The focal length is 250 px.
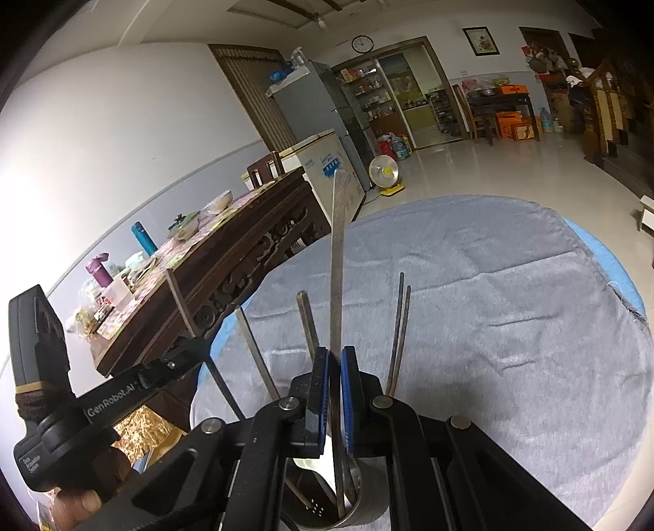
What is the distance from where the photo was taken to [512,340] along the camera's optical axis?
10.03 inches

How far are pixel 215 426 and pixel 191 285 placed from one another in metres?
0.558

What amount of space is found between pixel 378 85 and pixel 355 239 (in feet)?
14.266

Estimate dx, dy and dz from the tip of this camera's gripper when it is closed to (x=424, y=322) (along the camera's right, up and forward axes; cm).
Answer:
(13.7, -1.5, 22.1)

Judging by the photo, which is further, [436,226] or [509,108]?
[509,108]

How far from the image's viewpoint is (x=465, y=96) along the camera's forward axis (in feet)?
8.648

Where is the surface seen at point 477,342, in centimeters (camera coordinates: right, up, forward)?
(19.0, -7.1, 28.2)

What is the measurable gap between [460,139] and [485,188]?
2416 millimetres

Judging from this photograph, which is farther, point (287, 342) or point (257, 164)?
point (257, 164)

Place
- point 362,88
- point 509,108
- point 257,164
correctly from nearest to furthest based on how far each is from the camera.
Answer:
point 257,164, point 509,108, point 362,88

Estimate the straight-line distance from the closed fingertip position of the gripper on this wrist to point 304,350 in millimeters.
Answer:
302

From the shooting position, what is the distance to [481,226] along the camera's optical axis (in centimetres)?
45.7

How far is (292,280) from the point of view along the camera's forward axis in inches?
24.86

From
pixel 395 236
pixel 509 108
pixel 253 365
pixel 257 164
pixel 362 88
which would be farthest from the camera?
pixel 362 88

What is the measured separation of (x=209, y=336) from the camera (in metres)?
0.567

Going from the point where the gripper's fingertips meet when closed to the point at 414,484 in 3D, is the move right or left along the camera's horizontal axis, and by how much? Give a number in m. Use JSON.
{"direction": "right", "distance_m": 0.020}

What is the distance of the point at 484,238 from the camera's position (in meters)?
0.423

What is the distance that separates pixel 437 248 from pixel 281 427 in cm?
47.9

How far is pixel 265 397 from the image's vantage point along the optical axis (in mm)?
369

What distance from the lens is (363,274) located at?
0.514 metres

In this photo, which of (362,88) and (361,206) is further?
(362,88)

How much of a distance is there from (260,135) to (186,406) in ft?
8.404

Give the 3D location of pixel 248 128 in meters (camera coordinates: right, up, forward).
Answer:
(-0.817, 1.590, 2.031)

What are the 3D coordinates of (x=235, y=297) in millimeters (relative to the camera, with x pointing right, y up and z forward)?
(-262, -26, 658)

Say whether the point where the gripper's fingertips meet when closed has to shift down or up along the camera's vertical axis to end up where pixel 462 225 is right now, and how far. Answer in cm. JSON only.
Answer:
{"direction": "up", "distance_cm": 17.5}

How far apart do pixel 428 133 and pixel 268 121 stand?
320.7 cm

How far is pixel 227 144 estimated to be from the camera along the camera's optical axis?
1.805 meters
